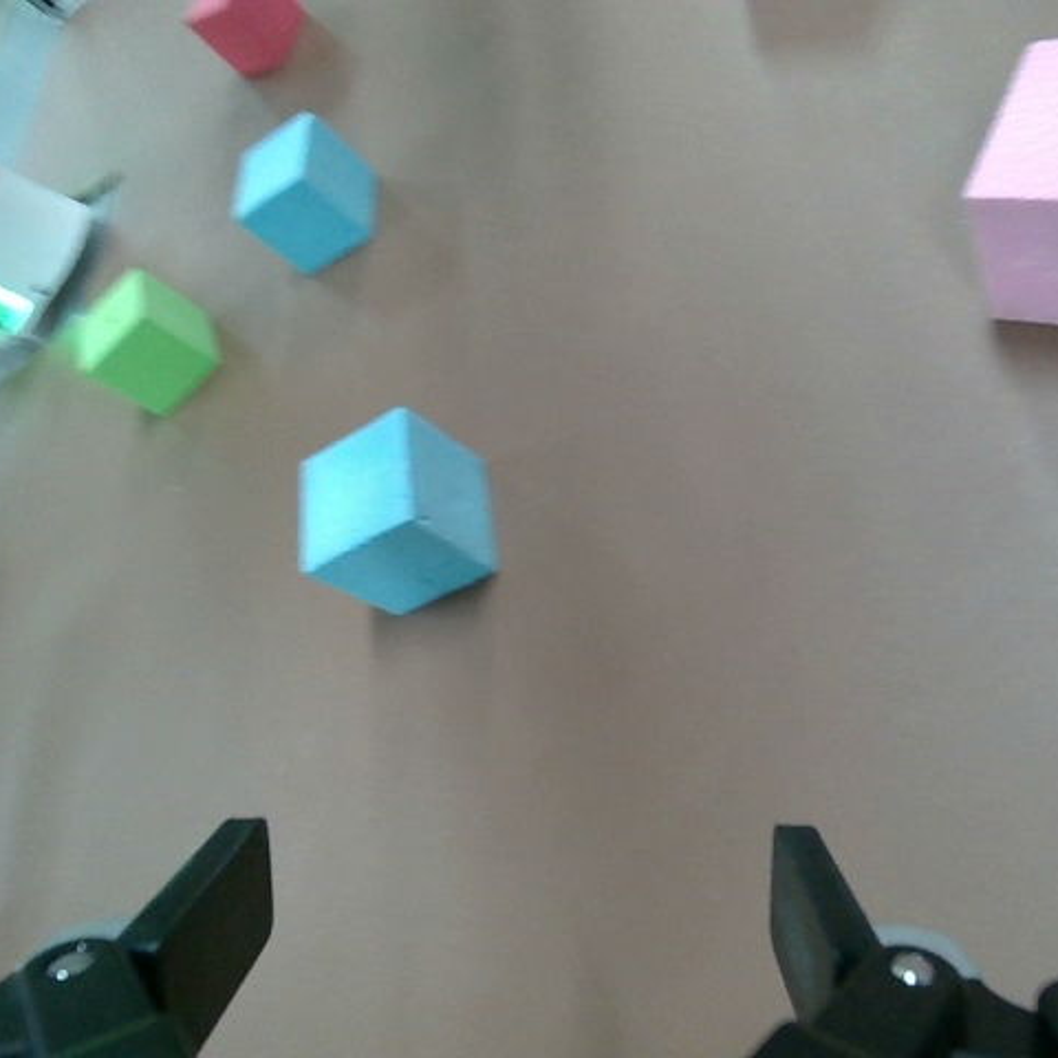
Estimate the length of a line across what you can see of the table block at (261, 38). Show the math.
Real size ≈ 8.2 cm
Edges: (201, 38), (296, 38)
Apparent size = 296 − 201 = 95 px
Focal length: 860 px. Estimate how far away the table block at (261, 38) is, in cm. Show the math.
Depth = focal length × real size / apparent size = 860 × 8.2 / 95 = 74.2 cm
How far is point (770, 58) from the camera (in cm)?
42.4
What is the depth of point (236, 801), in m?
0.419
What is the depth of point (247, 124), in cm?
73.7
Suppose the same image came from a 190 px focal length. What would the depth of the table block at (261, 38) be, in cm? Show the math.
Depth = focal length × real size / apparent size = 190 × 8.2 / 95 = 16.4 cm
